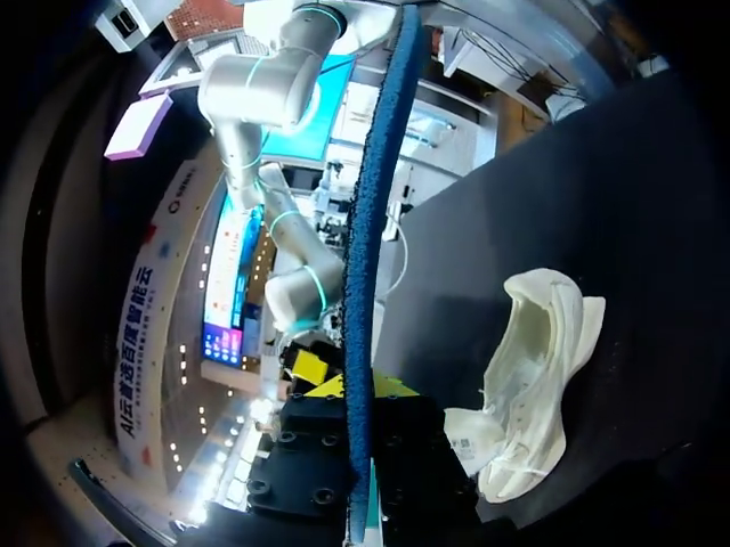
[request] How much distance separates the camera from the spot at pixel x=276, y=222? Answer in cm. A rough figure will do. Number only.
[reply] 54
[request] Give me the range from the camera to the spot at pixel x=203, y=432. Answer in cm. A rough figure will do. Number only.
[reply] 525
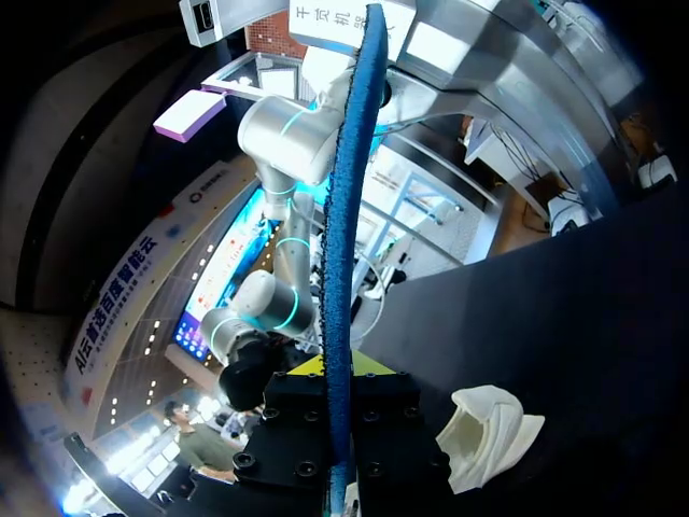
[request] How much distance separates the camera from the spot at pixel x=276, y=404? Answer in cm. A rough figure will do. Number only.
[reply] 7
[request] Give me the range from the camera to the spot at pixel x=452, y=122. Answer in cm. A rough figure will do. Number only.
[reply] 157
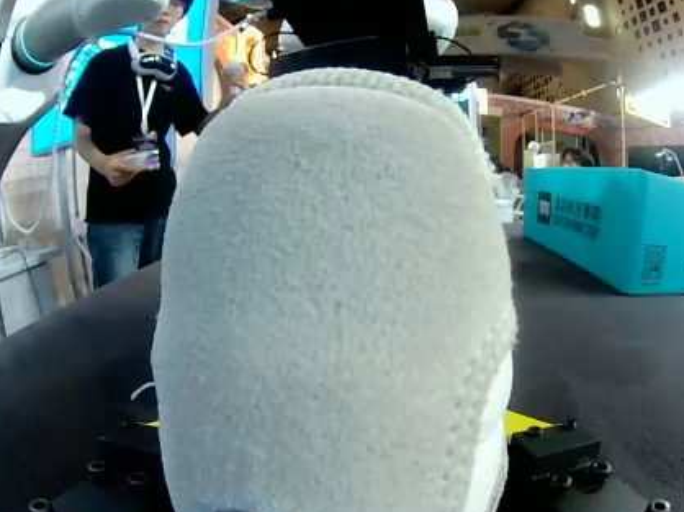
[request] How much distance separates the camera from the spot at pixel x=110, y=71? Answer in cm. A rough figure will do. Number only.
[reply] 71
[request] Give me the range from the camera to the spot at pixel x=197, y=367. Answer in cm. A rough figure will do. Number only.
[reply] 5
